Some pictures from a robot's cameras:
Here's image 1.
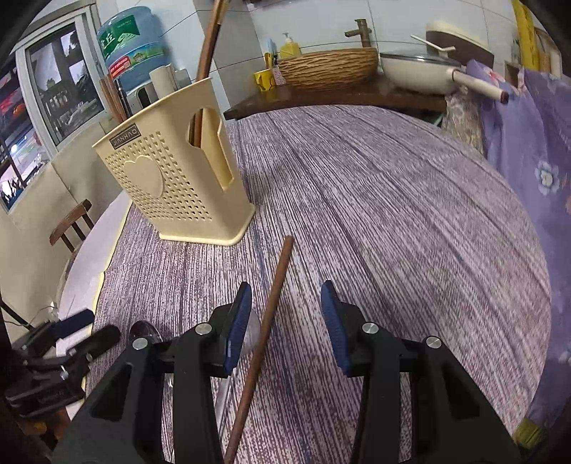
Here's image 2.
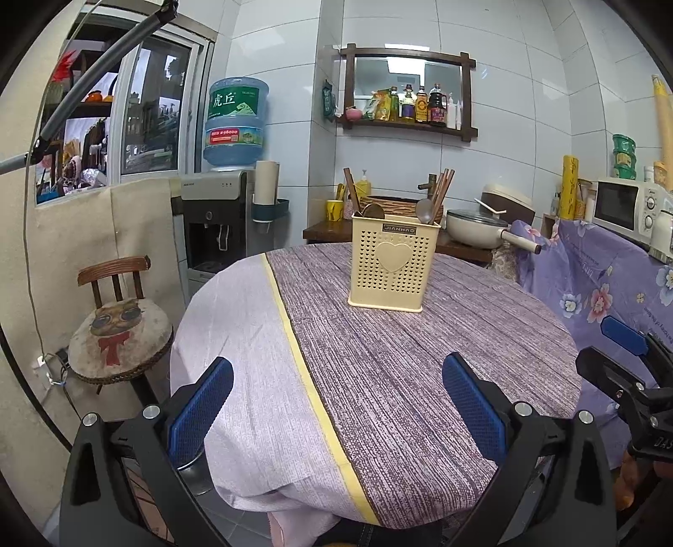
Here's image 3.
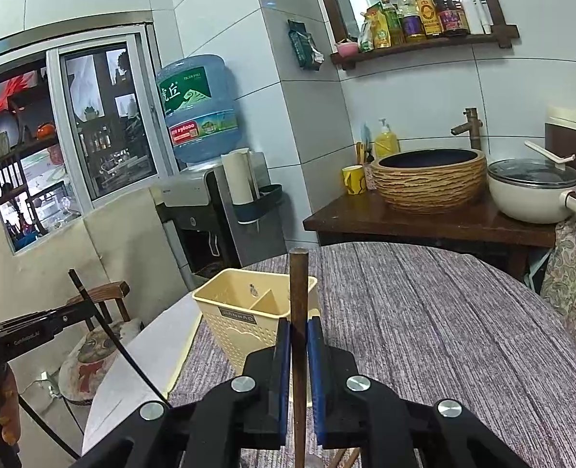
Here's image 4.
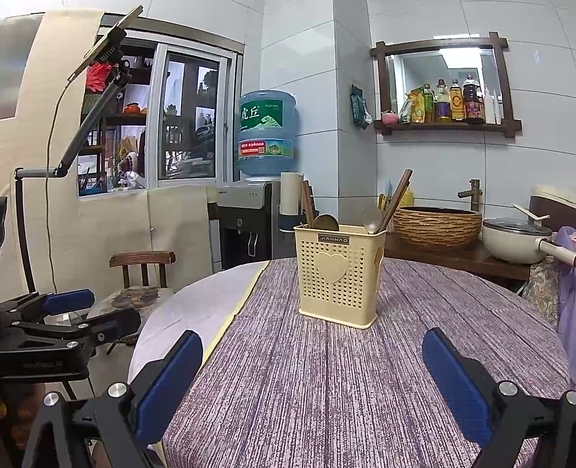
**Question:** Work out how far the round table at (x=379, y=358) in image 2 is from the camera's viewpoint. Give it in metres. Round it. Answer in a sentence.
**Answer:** The round table at (x=379, y=358) in image 2 sits about 0.32 m away.

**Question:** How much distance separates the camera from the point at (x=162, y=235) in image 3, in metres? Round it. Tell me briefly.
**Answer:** About 1.14 m from the camera.

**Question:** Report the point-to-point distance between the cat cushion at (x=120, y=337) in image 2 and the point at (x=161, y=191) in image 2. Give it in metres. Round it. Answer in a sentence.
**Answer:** It comes to 0.65 m.

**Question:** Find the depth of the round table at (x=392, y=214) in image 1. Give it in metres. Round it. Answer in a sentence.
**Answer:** It's roughly 0.20 m from the lens.

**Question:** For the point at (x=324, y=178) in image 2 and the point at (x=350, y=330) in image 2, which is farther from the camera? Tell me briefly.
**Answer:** The point at (x=324, y=178) in image 2, I'd say.

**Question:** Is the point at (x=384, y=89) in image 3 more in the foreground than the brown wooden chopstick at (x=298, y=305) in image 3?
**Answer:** No.

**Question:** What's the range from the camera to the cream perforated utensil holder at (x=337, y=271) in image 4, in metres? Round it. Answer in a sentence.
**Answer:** The cream perforated utensil holder at (x=337, y=271) in image 4 sits about 0.42 m away.

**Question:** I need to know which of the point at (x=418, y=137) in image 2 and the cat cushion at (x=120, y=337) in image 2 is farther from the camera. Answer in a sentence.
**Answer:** That's the point at (x=418, y=137) in image 2.

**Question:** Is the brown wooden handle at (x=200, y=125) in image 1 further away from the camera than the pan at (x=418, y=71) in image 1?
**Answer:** No.

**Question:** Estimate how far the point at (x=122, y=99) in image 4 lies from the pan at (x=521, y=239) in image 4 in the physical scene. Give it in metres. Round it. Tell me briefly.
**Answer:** Roughly 1.73 m.

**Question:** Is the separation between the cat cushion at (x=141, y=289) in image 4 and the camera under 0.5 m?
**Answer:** No.

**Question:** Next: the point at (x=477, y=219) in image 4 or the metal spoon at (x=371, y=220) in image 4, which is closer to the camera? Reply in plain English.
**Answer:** The metal spoon at (x=371, y=220) in image 4, by the look of it.

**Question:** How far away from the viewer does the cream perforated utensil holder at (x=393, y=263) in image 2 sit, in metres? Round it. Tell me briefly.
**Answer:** 0.41 m.

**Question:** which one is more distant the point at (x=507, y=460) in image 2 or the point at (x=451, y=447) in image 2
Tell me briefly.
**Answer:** Looks like the point at (x=451, y=447) in image 2.

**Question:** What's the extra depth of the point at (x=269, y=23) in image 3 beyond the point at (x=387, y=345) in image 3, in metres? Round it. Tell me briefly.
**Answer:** by 0.45 m

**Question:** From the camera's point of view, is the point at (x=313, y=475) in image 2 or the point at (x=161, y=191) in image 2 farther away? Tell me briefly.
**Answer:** The point at (x=161, y=191) in image 2, by depth.

